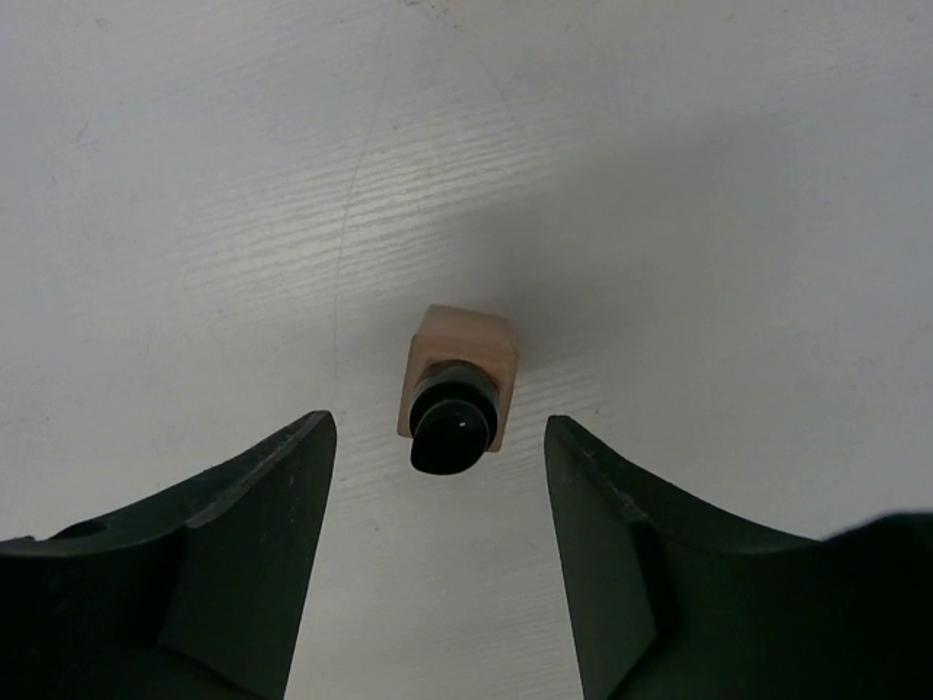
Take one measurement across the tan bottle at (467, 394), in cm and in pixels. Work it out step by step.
Real size ≈ 3.0 cm
Endpoints: (405, 383), (509, 403)
Size in pixels = √((509 − 405)² + (403 − 383)²) = 106 px
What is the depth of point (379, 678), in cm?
26.3
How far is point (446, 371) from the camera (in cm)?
15.0
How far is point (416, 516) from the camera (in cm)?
24.3
